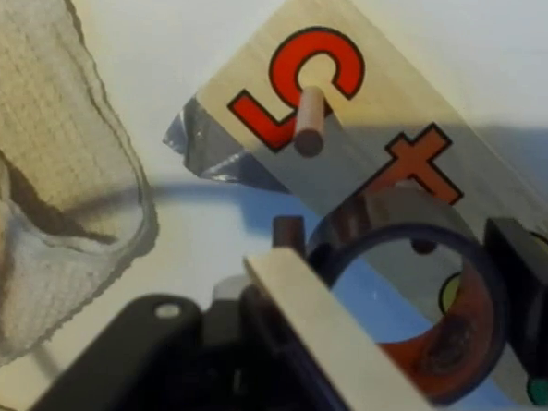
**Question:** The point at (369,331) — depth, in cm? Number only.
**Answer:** 24.3

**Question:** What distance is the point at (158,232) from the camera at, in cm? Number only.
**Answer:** 23.7

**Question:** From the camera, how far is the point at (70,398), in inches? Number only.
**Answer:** 3.6

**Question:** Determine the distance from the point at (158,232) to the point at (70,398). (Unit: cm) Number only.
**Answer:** 14.7

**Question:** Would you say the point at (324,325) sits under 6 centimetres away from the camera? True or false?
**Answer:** false

